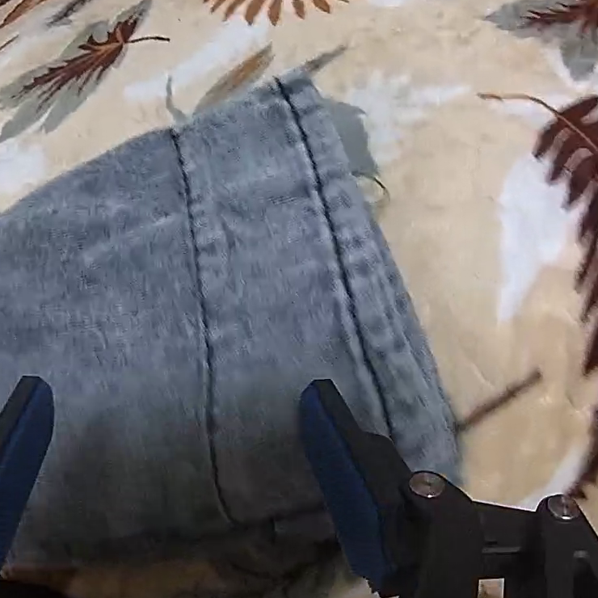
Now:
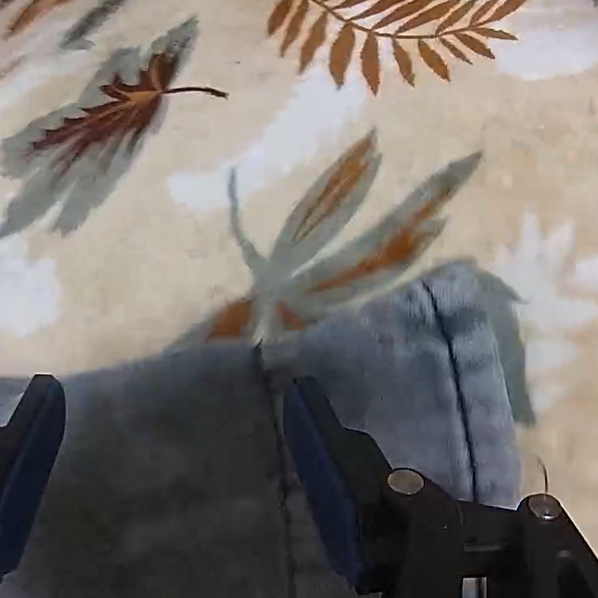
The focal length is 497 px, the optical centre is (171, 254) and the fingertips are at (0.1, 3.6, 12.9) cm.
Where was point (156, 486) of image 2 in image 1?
[103, 219]
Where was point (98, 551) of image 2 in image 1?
[61, 274]
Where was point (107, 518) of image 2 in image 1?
[69, 252]
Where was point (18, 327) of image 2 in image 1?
[10, 188]
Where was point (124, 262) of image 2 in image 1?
[90, 136]
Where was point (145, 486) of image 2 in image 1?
[96, 223]
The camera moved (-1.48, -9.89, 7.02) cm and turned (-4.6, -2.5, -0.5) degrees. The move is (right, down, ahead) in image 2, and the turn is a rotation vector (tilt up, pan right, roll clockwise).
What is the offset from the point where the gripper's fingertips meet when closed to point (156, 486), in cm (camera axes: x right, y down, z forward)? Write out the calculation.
In image 1: (103, 219)
Lens distortion: large, but it mostly cancels out here
Without the rotation = (103, 219) rotated by (4.6, 2.5, 0.5) degrees = (125, 178)
Shift in y = 178 − 486 = -308 px
Pixels from centre = 178 − 254 = -76 px
Depth = (focal length × move down − pixels from centre × move ahead) ÷ shift = (497 × (-9.89) − (-76) × 7.02) ÷ (-308) = (-4915.33 − (-533.52)) ÷ (-308) = -4381.81 ÷ (-308) = 14.2 cm
Right of the camera ≈ -0.5 cm
Down from the camera ≈ 7.1 cm
Offset = (right, down, depth) − fingertips = (-0.5, 7.1, 14.2) − (0.1, 3.6, 12.9) = (-0.6, 3.5, 1.3) cm
Is that point where the fingertips would close? no
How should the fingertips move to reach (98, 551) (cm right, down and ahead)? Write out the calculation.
In image 1: (61, 274)
Lens distortion: too large to triangulate
Depth ≈ 13.5 cm
Right of the camera ≈ -2.3 cm
Down from the camera ≈ 9.3 cm
Offset = (right, down, depth) − fingertips = (-2.3, 9.3, 13.5) − (0.1, 3.6, 12.9) = (-2.4, 5.7, 0.6) cm
Is that point where the fingertips would close? no
